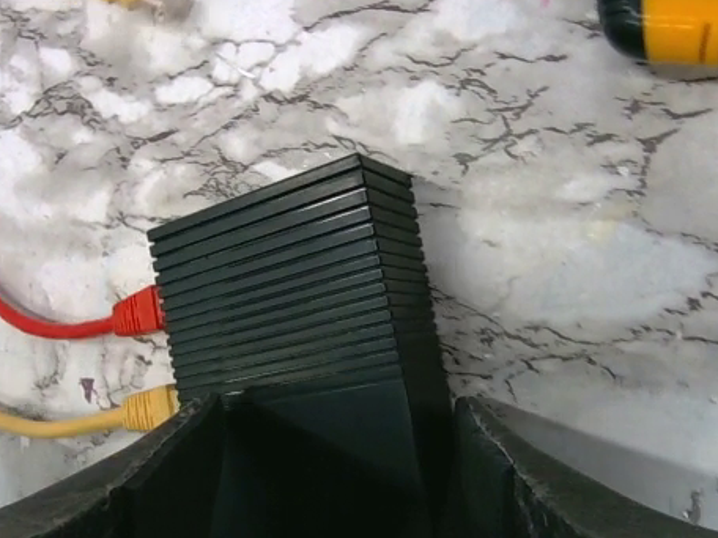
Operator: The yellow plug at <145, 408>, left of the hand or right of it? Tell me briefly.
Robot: Should be left.
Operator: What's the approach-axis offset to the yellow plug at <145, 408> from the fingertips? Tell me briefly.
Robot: 0.021 m in the pointing direction.
